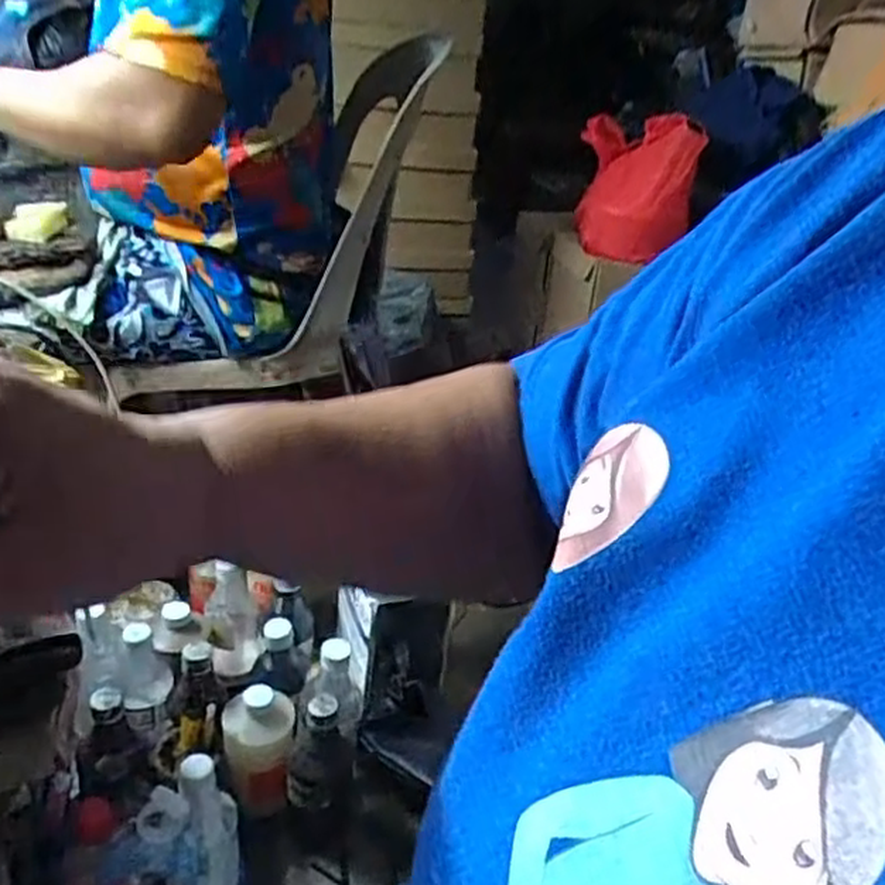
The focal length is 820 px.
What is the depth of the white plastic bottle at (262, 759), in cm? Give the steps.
Opposite edges: (258, 684), (258, 817)
True size ≈ 13.9 cm
Apparent size = 817 − 684 = 133 px
Depth = focal length × true size ÷ apparent size = 820 × 13.9 ÷ 133 = 85.7 cm
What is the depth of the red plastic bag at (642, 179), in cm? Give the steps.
Opposite edges: (648, 118), (647, 262)
True size ≈ 19.7 cm
Apparent size = √((648 − 647)² + (262 − 118)²) = 144 px
Depth = focal length × true size ÷ apparent size = 820 × 19.7 ÷ 144 = 112.2 cm
